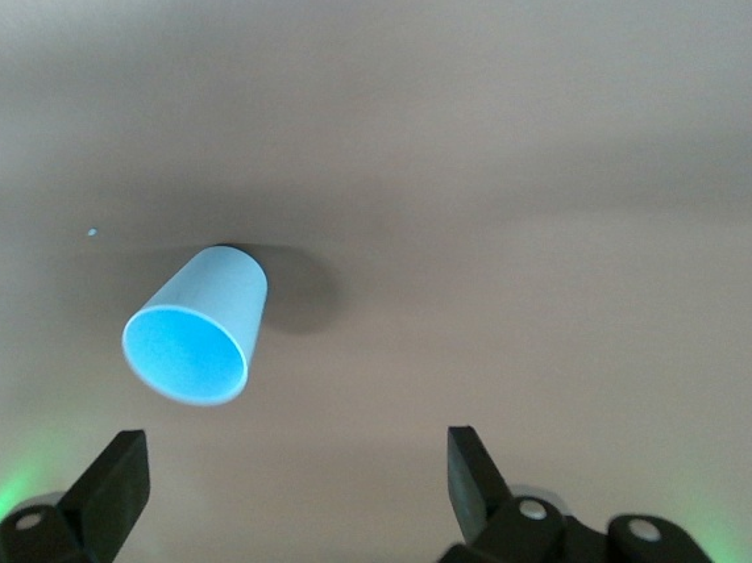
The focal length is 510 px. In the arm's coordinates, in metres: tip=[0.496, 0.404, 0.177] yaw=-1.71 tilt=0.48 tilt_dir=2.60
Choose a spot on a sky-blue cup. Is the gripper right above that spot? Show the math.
Sky-blue cup: at (191, 338)
Spot straight below the gripper: (371, 193)
Error right in the image ~ -0.100 m
Error up in the image ~ -0.076 m
Image right, in the arm's axes = (cos(yaw), sin(yaw)) = (cos(-1.71), sin(-1.71)) = (-0.139, -0.990)
Image up, in the arm's axes = (-sin(yaw), cos(yaw)) = (0.990, -0.139)
Move = error right * image right + error up * image up = -0.100 * (-0.139, -0.990) + (-0.076) * (0.990, -0.139) = (-0.061, 0.110) m
New position = tip + move = (0.496, 0.404) + (-0.061, 0.110) = (0.435, 0.514) m
Length of the move = sqrt((-0.061)**2 + 0.110**2) = 0.126 m
Lined up (within 0.02 m)? 0.126 >= 0.02, so no
